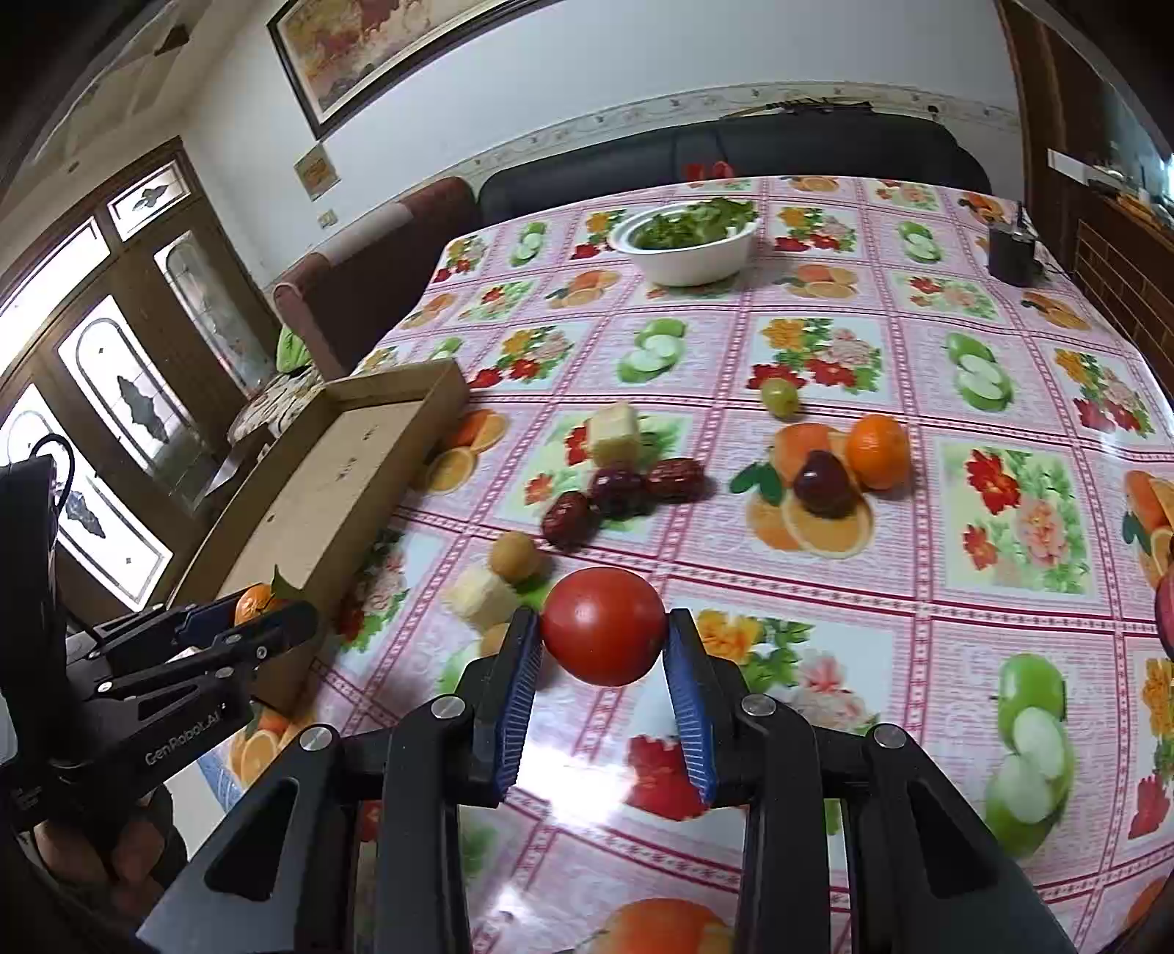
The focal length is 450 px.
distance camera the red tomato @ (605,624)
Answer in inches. Depth: 4.3in.
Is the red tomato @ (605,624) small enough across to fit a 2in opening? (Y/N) Y
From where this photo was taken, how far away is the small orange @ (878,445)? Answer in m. About 0.180m.
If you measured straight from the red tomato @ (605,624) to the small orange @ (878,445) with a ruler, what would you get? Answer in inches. roughly 6.2in
